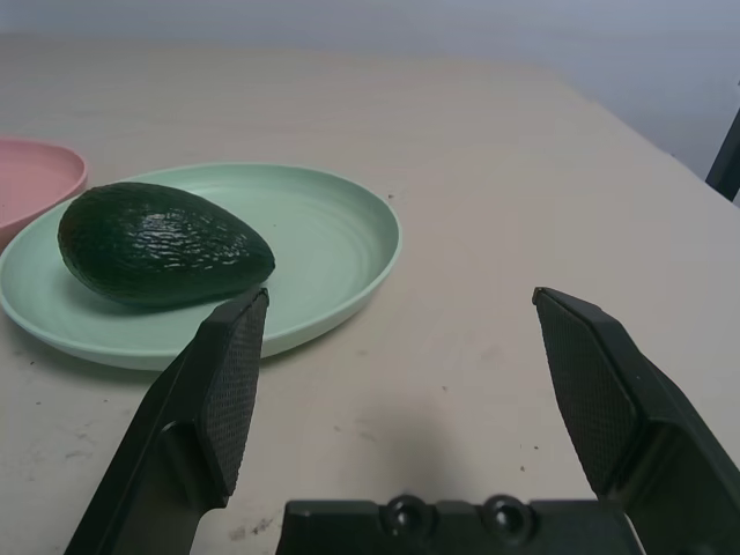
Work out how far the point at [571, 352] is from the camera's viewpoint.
4.1 inches
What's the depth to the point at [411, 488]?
5.7 inches
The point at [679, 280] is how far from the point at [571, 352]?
7.9 inches
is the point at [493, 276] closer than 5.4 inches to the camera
no
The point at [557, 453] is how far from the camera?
6.2 inches
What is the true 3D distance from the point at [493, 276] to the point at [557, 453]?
4.5 inches
